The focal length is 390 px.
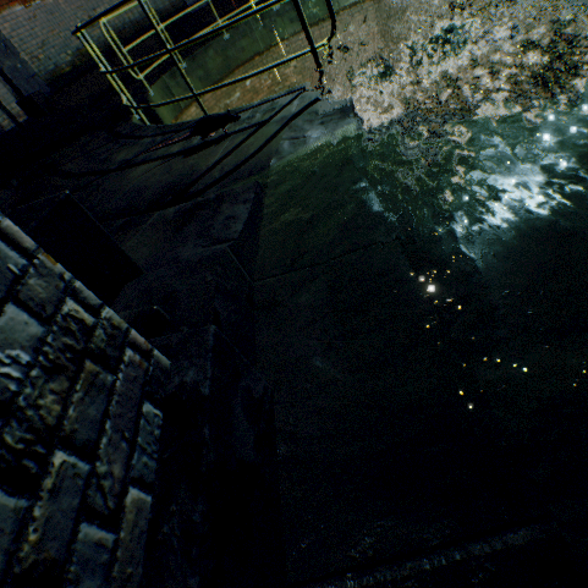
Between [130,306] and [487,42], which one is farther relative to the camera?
[487,42]

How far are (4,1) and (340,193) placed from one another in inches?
431

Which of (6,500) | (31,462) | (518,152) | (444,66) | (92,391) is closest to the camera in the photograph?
(6,500)

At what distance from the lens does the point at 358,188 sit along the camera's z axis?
2.22 m

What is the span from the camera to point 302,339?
157 centimetres

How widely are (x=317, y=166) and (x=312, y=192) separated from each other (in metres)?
0.32

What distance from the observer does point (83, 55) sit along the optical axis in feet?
33.3

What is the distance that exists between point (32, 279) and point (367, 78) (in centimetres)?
1169

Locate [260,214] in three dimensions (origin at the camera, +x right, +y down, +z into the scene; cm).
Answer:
(-19, -47, 229)

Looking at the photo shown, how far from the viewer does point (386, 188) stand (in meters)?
2.33

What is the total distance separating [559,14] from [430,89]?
8.58m

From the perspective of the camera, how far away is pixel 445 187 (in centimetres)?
210

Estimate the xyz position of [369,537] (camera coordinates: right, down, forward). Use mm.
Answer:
(200, 626, 1027)

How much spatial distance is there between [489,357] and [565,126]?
1.54 metres

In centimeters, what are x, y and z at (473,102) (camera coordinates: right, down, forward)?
(126, -135, 259)

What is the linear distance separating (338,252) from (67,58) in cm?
1137

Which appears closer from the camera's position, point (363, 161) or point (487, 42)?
point (363, 161)

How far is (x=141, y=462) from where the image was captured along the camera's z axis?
895 mm

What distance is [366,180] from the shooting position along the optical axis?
225cm

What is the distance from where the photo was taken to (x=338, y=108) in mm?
3176

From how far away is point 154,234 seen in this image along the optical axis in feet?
8.06

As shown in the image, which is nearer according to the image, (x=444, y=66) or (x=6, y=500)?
(x=6, y=500)

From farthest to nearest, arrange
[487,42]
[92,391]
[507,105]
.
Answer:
[487,42] → [507,105] → [92,391]
